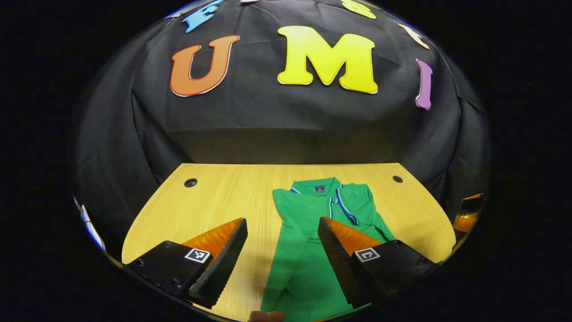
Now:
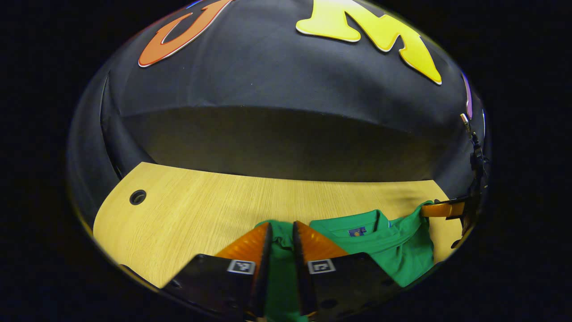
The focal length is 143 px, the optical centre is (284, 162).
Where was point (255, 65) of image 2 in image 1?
[260, 107]
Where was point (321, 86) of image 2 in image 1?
[292, 115]
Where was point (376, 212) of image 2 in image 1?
[333, 178]
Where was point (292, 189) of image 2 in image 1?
[284, 169]
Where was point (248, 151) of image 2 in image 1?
[259, 150]
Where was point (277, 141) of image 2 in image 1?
[274, 143]
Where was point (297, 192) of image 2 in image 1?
[287, 170]
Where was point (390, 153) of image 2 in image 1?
[342, 145]
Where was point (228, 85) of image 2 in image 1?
[248, 117]
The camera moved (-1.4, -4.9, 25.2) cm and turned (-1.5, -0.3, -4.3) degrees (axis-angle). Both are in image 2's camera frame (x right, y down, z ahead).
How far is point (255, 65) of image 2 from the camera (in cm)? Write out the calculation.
In image 1: (260, 107)
Lens distortion: too large to triangulate
Estimated depth ≈ 16.9 cm
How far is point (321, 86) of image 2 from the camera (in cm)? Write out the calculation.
In image 1: (292, 115)
Lens distortion: too large to triangulate
Estimated depth ≈ 18.8 cm
